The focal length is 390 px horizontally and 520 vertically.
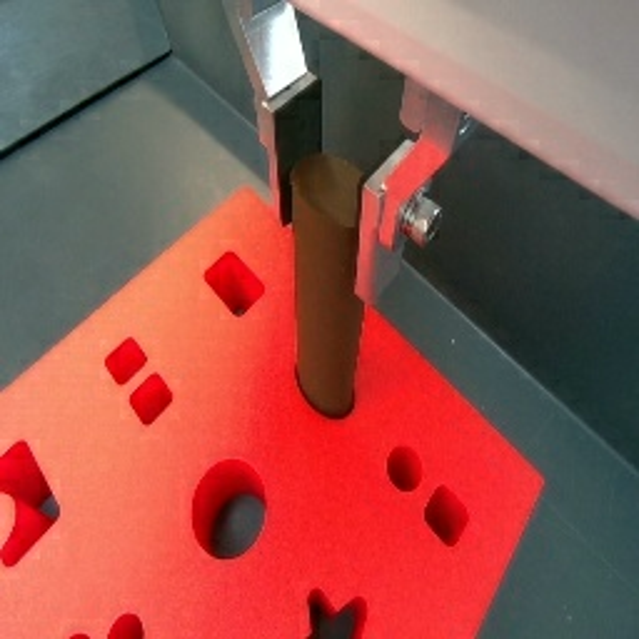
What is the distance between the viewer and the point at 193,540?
180 millimetres

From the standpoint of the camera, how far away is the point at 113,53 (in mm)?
384

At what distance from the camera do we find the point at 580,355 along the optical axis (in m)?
0.255

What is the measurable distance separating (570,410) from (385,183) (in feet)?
0.781

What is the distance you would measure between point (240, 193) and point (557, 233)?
0.207 m

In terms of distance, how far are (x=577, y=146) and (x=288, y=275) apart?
0.192 metres

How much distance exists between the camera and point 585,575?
0.753 ft

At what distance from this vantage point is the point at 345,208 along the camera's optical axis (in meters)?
0.133

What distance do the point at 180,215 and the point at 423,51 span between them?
288 mm

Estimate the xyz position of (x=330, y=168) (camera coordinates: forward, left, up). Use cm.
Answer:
(14.0, -0.7, 4.1)

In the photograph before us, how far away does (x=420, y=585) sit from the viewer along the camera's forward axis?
0.177 m

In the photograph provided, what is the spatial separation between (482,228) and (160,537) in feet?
0.798

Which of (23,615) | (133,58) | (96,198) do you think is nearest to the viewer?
(23,615)

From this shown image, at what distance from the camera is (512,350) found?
0.285 meters

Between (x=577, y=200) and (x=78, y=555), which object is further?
(x=577, y=200)

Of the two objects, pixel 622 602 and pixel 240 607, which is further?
pixel 622 602

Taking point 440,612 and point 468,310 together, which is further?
point 468,310

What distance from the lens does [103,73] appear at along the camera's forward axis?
0.381m

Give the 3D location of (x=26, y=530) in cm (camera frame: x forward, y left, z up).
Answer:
(18.5, 13.7, -7.6)

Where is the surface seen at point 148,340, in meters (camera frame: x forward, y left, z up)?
(0.222, 0.094, -0.009)

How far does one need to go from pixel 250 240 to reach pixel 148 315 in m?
0.073

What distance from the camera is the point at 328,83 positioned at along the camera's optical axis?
0.298m

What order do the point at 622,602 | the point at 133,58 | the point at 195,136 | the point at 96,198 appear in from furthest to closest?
the point at 133,58 → the point at 195,136 → the point at 96,198 → the point at 622,602
